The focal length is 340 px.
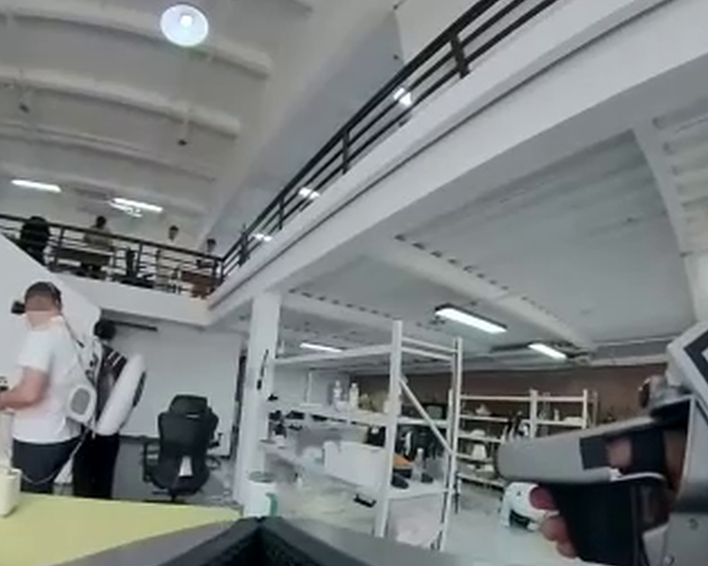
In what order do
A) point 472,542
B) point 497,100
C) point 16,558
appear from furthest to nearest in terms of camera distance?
1. point 472,542
2. point 497,100
3. point 16,558

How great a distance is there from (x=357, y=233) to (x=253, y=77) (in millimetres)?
4682

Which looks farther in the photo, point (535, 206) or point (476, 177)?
point (535, 206)

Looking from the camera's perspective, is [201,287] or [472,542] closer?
[472,542]

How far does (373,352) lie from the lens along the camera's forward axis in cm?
210.2

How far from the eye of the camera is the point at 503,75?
5.058 feet

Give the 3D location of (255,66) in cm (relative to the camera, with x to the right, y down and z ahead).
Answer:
(-137.1, -356.2, 508.2)

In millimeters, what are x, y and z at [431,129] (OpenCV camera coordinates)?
(442, -833, 1896)

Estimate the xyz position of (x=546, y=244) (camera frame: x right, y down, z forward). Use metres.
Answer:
(1.662, -0.362, 2.967)

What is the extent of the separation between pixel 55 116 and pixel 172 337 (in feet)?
17.14

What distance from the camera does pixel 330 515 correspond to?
211.7 cm

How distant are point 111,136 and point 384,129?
631.8 cm

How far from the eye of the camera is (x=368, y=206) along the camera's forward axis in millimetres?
2385

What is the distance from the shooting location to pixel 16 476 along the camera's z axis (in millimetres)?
582

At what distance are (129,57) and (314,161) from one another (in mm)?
4150

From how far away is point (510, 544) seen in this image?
3.24m

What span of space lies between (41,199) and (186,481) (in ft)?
28.33

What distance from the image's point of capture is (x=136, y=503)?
91.4 cm

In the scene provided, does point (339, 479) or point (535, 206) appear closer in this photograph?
point (339, 479)

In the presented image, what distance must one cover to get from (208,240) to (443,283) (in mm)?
6423

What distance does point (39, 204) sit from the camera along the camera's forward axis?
6.31 meters

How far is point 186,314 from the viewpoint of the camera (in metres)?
5.32

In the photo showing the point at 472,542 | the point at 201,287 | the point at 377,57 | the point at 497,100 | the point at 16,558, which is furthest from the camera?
the point at 201,287
